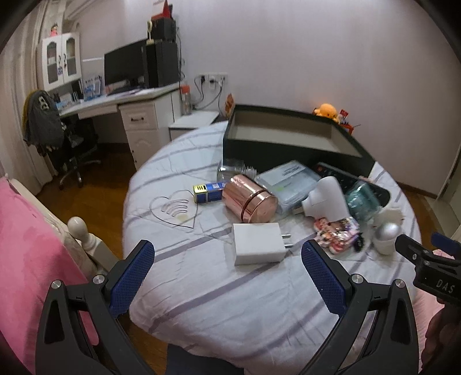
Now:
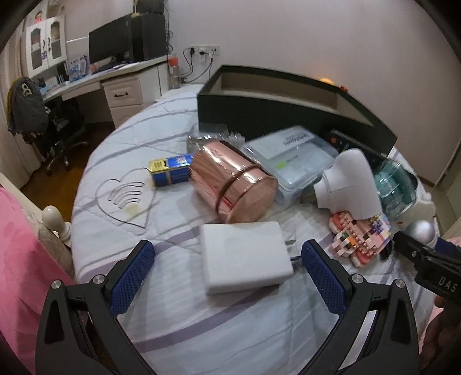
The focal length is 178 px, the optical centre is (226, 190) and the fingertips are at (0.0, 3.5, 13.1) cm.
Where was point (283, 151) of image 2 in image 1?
[282, 179]
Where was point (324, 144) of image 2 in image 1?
[312, 173]
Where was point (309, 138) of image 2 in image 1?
[300, 169]
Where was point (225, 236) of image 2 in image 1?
[246, 230]
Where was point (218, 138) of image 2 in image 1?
[239, 171]
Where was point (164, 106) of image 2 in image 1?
[190, 140]
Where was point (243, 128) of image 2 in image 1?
[255, 163]
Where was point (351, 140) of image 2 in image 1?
[332, 168]
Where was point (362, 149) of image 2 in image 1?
[339, 175]
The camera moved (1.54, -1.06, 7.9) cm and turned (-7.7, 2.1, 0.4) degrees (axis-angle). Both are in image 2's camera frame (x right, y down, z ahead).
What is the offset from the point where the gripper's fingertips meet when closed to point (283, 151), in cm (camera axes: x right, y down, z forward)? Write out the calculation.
In image 1: (282, 179)
Lens distortion: small
Without the rotation = (282, 179) rotated by (7.7, -2.1, -0.4) degrees = (276, 155)
Shift in x = 276 - 283 = -7 px, too small to triangulate
Depth by eye: about 14.1 cm
Right of the camera: about 4.8 cm
Down from the camera: about -3.3 cm
From the fingertips = (right, down, depth) - fingertips = (4.8, -3.3, 14.1) - (0.0, 3.5, 13.1) = (4.8, -6.8, 1.0) cm
Between the fingers? no
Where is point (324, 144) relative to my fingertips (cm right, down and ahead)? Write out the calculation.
In image 1: (312, 173)
Lens distortion: too large to triangulate
Depth by eye: about 15.7 cm
Right of the camera: about 10.0 cm
Down from the camera: about -4.7 cm
From the fingertips = (right, down, depth) - fingertips = (10.0, -4.7, 15.7) - (0.0, 3.5, 13.1) = (10.0, -8.2, 2.6) cm
Between the fingers? no
